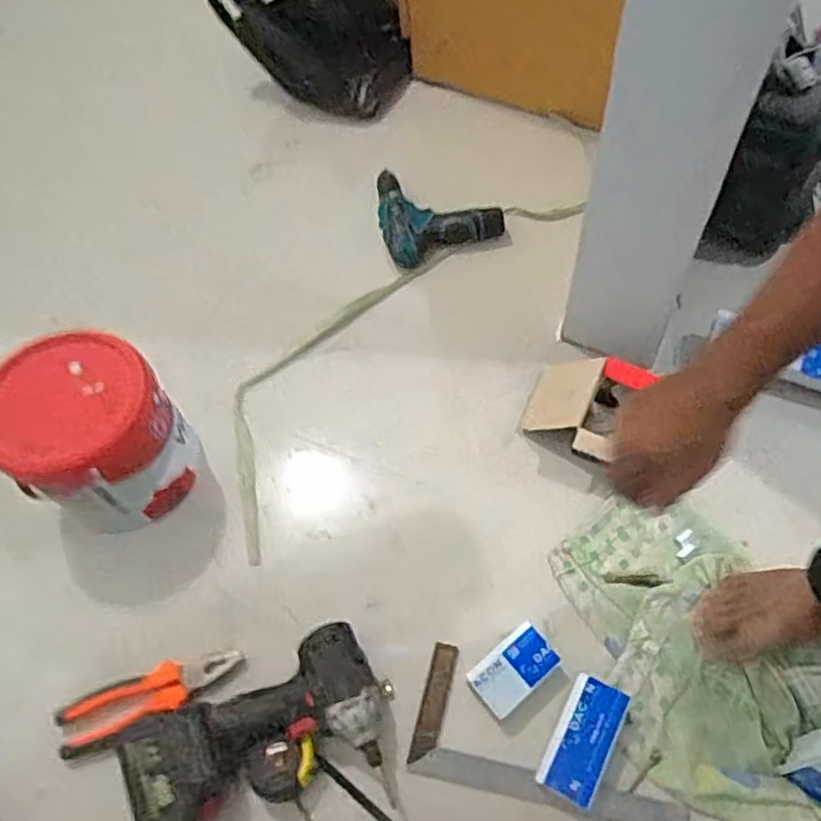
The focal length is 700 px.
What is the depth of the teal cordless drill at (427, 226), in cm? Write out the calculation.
Edge pixels: (376, 189), (505, 233)
Physical span across the view: about 22.1 cm
Span in pixels = sqrt((505 - 376)^2 + (233 - 189)^2) = 136 px
Depth = focal length * physical span / span in pixels = 700 * 22.1 / 136 = 113.8 cm
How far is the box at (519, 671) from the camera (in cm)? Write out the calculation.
Edge pixels: (481, 702), (546, 639)
Physical span across the view: about 10.3 cm
Span in pixels = sqrt((546 - 481)^2 + (702 - 639)^2) = 91 px
Depth = focal length * physical span / span in pixels = 700 * 10.3 / 91 = 79.2 cm
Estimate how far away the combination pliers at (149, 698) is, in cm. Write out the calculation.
Edge pixels: (59, 747), (244, 654)
Physical span across the view: about 22.7 cm
Span in pixels = sqrt((244 - 59)^2 + (747 - 654)^2) = 207 px
Depth = focal length * physical span / span in pixels = 700 * 22.7 / 207 = 76.8 cm
